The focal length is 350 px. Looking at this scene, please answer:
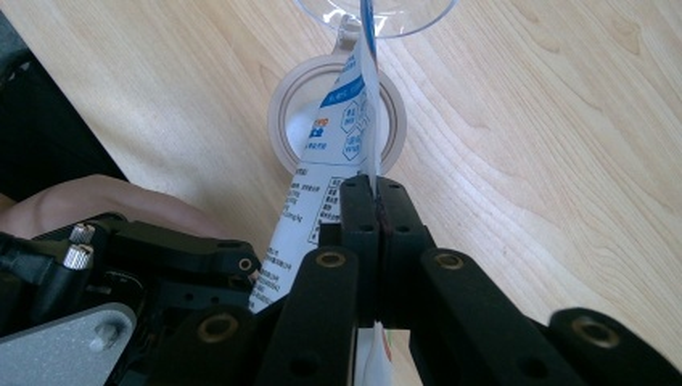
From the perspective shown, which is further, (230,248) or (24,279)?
(230,248)

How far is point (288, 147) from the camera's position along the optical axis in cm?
19.5

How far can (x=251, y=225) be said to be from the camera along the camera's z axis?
0.283m

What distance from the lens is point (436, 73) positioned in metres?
0.298

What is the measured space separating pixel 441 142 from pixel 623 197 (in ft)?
0.568

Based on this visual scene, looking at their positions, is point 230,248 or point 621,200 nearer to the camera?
point 230,248

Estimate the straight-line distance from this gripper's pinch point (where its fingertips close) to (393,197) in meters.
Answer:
0.012

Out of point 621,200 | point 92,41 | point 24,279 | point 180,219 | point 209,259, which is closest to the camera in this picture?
point 24,279

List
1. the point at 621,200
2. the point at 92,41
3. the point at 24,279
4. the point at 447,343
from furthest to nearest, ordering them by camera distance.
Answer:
the point at 621,200 → the point at 92,41 → the point at 24,279 → the point at 447,343

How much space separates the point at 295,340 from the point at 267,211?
23.7 centimetres

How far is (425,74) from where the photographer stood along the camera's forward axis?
0.297 metres

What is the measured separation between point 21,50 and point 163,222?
0.297 metres

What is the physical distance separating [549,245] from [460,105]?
14.4 centimetres

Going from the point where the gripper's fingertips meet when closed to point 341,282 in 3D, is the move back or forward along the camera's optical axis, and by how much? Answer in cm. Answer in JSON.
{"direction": "back", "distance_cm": 4.5}

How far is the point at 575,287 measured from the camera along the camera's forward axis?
0.303 meters

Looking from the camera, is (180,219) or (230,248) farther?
(180,219)

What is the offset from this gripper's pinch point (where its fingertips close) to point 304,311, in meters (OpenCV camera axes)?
(-0.015, 0.014, -0.053)

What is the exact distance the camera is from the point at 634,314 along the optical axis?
0.307 m

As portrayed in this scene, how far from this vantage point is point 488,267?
29.8 cm

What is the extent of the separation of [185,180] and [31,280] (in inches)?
7.42

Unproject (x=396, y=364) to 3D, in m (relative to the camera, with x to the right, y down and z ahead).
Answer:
(0.047, 0.143, 0.290)

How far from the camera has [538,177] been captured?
0.995ft

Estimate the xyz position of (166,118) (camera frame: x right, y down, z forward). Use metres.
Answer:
(-0.140, -0.060, 0.280)

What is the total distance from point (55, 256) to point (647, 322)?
1.385ft

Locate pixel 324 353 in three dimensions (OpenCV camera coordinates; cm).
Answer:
(-0.2, 2.3, 5.1)

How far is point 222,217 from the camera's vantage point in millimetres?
281

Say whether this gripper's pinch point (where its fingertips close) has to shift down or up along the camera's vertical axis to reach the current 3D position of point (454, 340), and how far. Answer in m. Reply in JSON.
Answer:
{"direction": "down", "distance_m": 0.019}
